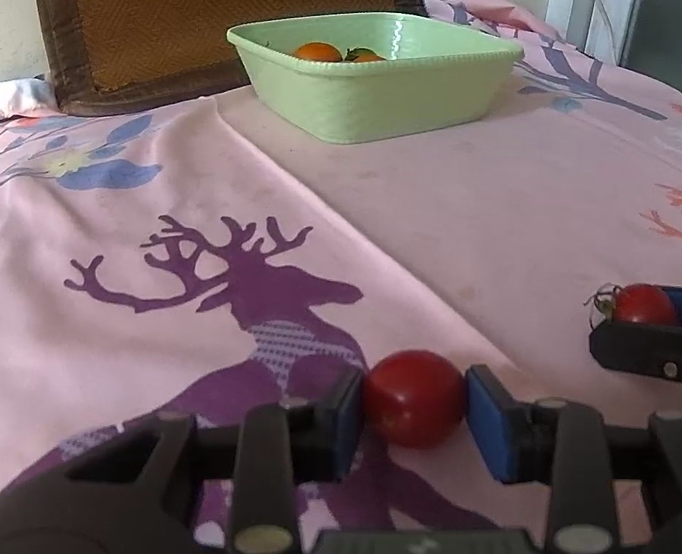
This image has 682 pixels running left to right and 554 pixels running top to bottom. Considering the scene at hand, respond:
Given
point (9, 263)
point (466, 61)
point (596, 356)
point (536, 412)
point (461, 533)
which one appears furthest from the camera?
point (466, 61)

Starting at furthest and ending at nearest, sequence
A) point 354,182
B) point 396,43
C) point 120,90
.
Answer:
point 396,43 > point 120,90 > point 354,182

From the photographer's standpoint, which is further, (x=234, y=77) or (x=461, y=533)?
(x=234, y=77)

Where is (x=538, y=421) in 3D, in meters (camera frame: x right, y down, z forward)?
(0.040, 0.030, 0.103)

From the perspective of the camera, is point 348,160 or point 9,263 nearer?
point 9,263

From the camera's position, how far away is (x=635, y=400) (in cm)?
16.1

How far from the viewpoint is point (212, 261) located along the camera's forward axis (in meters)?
0.218

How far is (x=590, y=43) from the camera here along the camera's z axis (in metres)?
0.633

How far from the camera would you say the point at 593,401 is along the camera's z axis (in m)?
0.161

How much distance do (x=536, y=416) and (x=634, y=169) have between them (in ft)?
0.850

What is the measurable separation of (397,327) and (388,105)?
0.519 ft

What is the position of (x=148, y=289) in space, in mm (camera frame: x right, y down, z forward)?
(-76, 5, 203)

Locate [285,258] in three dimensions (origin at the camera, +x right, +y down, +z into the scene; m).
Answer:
(-0.023, -0.007, 0.220)

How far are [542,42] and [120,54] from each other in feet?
1.513

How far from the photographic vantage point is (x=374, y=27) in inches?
16.69

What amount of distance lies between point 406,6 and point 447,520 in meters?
0.527

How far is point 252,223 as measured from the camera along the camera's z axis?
24.0 centimetres

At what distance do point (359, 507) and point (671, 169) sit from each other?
30.1cm

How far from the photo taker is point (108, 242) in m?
0.227

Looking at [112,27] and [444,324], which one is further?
[112,27]

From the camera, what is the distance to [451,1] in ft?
1.822

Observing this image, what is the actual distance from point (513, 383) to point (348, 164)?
163 millimetres

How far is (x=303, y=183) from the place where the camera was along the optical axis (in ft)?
0.886
